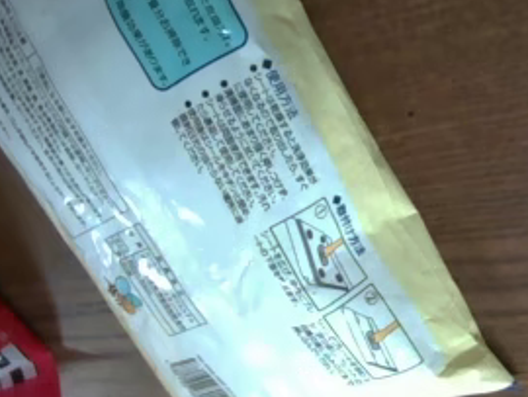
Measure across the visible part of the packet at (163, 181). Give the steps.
True span ~ 10.8 cm
Opposite edges: (73, 248), (327, 62)
Span in pixels = sqrt((327 - 73)**2 + (248 - 62)**2) = 315 px
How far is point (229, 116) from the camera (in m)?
0.190
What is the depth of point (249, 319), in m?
0.210
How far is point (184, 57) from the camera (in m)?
0.185
